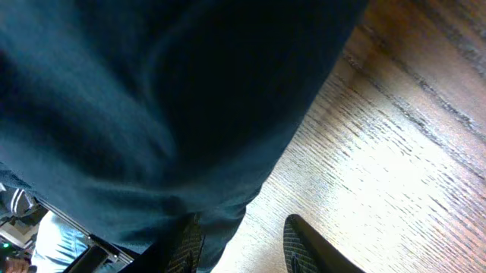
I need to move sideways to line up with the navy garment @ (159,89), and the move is three centimetres left.
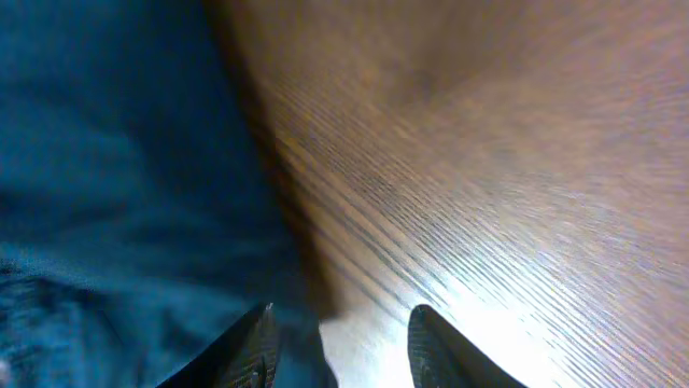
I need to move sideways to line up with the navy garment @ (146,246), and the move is nine centimetres left.
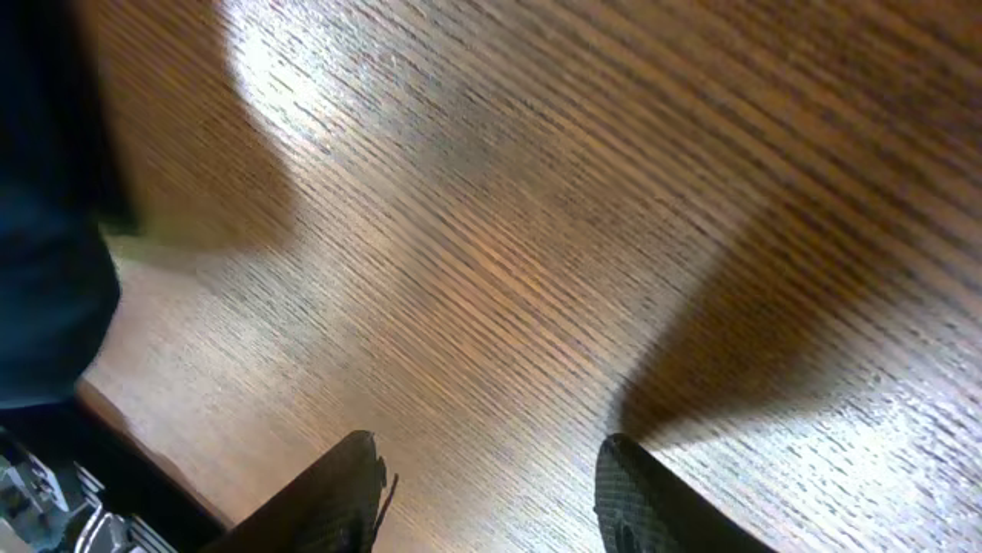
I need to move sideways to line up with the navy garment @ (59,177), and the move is eleven centimetres left.
